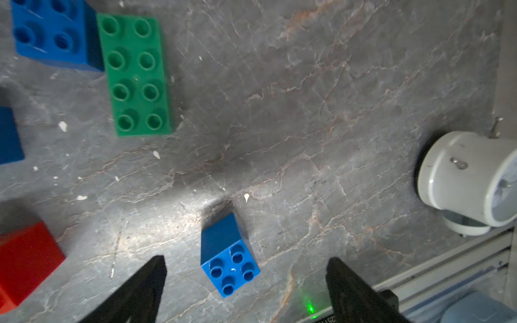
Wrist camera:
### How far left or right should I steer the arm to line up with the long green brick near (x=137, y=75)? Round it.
7cm left

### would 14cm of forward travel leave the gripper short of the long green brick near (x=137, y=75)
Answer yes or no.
no

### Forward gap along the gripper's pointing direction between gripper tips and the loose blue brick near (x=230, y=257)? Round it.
2cm

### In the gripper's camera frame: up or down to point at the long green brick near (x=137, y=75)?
up

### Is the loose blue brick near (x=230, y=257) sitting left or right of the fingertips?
left

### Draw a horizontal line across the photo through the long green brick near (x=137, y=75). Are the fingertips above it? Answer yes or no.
no

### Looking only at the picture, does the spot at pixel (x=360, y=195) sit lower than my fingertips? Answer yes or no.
no

